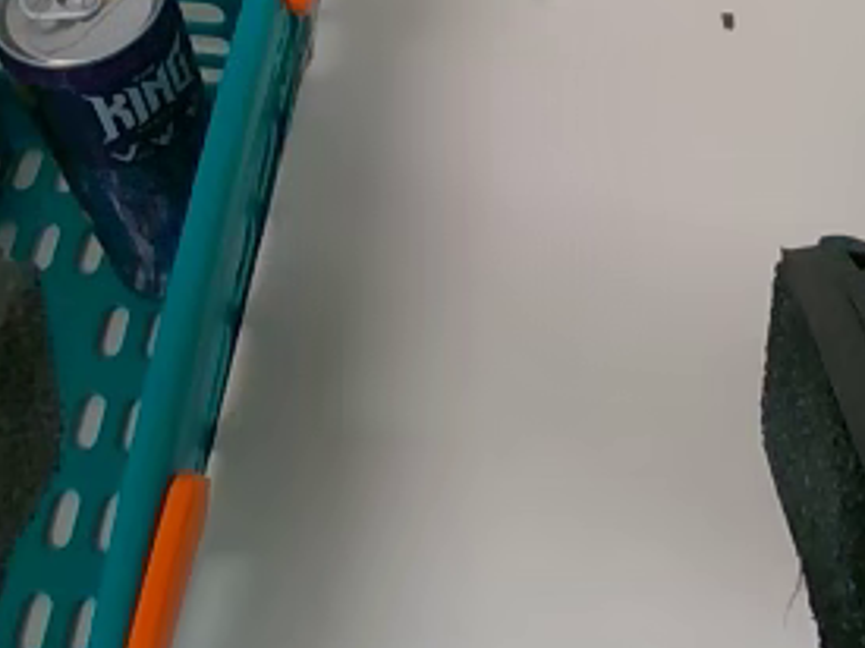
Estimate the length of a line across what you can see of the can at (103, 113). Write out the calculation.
Real size ≈ 5.3 cm
Opposite edges: (49, 143), (196, 64)
Apparent size = √((196 − 49)² + (143 − 64)²) = 167 px
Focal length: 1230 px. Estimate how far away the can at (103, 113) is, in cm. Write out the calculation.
Distance = focal length × real size / apparent size = 1230 × 5.3 / 167 = 39.0 cm
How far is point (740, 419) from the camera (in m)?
0.316
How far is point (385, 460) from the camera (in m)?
0.310
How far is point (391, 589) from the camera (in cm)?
29.3
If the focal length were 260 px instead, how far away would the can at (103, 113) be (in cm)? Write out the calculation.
Distance = focal length × real size / apparent size = 260 × 5.3 / 167 = 8.3 cm
